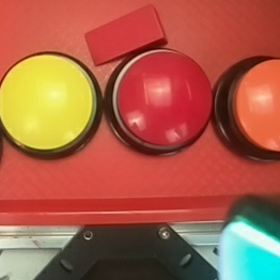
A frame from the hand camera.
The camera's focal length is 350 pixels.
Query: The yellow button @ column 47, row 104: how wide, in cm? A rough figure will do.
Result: 8
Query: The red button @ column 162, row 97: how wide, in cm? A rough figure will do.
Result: 8
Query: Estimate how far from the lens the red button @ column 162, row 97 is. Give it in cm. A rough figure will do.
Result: 26
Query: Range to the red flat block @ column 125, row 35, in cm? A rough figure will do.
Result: 29
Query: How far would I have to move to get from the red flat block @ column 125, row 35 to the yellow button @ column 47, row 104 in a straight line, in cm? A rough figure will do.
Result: 9
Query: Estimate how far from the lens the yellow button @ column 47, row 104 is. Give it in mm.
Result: 262
